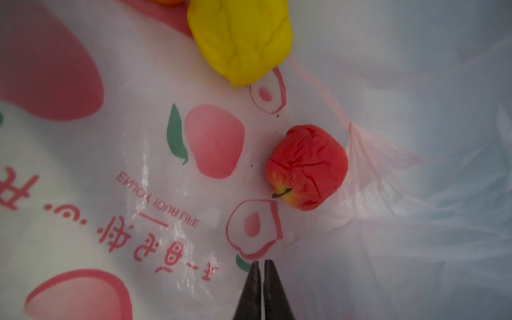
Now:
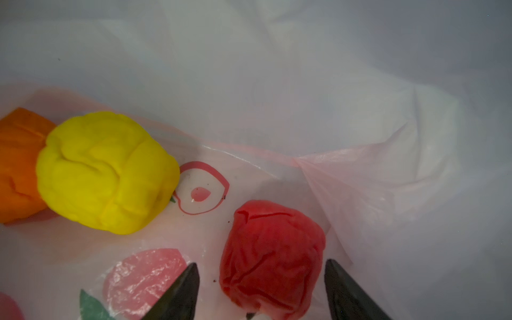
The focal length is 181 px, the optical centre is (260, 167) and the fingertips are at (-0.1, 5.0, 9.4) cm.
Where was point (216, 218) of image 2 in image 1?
[269, 121]
